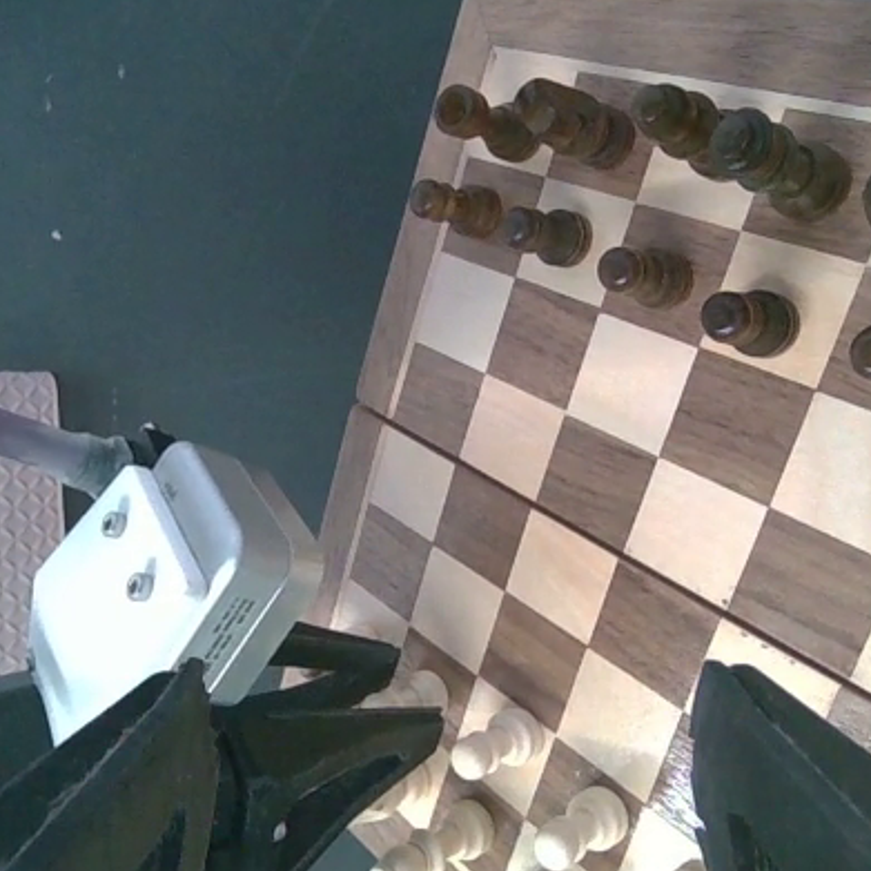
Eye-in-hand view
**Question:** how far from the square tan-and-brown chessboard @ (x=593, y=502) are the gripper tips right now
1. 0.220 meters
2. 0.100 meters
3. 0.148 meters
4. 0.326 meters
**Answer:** 3

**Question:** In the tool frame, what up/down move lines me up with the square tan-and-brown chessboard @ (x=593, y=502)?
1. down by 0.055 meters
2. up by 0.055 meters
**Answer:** 1

